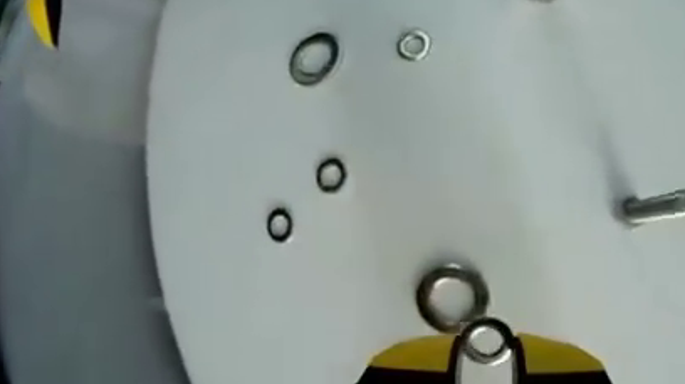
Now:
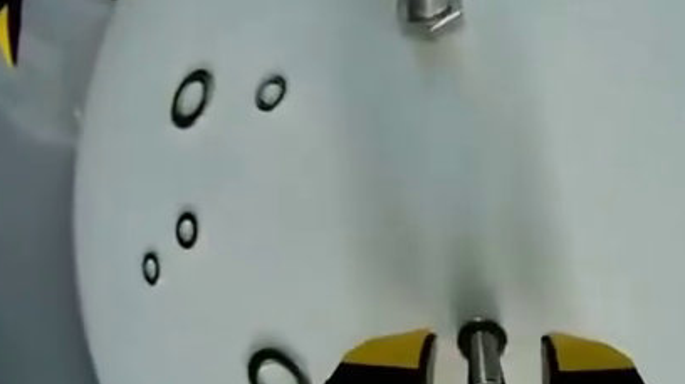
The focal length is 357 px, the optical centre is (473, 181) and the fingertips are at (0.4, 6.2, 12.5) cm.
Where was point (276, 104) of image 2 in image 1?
[418, 55]
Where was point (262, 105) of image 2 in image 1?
[403, 55]
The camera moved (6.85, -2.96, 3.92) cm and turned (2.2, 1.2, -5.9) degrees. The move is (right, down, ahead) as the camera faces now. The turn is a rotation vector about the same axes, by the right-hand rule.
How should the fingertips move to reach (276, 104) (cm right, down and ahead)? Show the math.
Match in image 1: (418, 55)
Lens distortion: too large to triangulate
Depth ≈ 15.1 cm
Right of the camera ≈ -9.5 cm
Down from the camera ≈ -3.7 cm
Offset = (right, down, depth) - fingertips = (-9.5, -3.7, 15.1) - (0.4, 6.2, 12.5) = (-9.9, -9.9, 2.6) cm
Would the fingertips close on that exact spot? no
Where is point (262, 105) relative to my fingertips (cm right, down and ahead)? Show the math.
Match in image 1: (403, 55)
Lens distortion: too large to triangulate
Depth ≈ 15.1 cm
Right of the camera ≈ -10.4 cm
Down from the camera ≈ -3.8 cm
Offset = (right, down, depth) - fingertips = (-10.4, -3.8, 15.1) - (0.4, 6.2, 12.5) = (-10.8, -10.0, 2.6) cm
Would the fingertips close on that exact spot? no
